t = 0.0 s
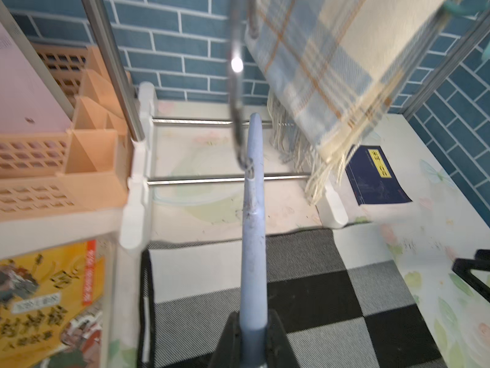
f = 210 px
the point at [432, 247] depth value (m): 0.44
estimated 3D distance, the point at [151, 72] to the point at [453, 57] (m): 0.86
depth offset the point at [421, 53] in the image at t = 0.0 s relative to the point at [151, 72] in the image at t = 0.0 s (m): -0.29
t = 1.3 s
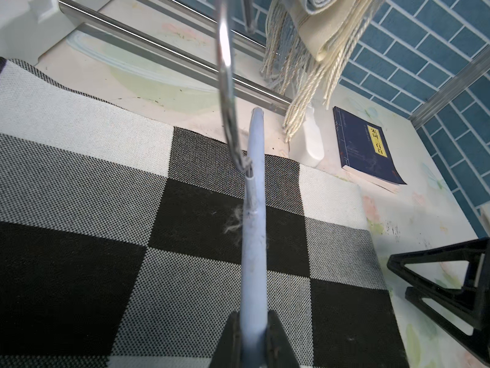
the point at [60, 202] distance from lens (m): 0.17
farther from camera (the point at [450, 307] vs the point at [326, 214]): point at [326, 214]
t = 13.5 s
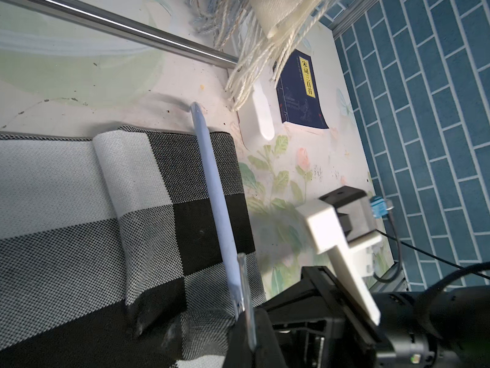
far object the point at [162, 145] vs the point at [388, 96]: point at [388, 96]
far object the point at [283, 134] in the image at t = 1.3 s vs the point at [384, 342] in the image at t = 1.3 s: point at [283, 134] in the image at t = 1.3 s
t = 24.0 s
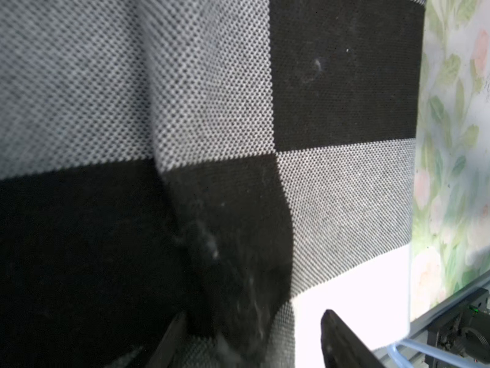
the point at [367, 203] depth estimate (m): 0.13
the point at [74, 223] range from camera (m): 0.07
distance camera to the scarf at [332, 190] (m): 0.12
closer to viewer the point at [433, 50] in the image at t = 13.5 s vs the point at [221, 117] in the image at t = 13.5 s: point at [221, 117] in the image at t = 13.5 s
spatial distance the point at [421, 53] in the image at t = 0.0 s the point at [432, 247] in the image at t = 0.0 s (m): 0.41
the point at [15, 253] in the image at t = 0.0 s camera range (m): 0.31
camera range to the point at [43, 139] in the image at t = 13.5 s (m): 0.19
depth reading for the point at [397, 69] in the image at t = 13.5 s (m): 0.60
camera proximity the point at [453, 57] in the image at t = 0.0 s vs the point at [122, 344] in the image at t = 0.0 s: point at [122, 344] in the image at t = 0.0 s
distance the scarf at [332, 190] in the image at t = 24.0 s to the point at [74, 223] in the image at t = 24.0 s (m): 0.12
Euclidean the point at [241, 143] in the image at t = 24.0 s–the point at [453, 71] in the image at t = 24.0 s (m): 0.28
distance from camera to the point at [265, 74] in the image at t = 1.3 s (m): 0.43
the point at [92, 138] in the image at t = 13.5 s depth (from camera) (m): 0.22
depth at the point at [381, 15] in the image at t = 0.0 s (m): 0.22
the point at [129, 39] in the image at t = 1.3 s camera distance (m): 0.31
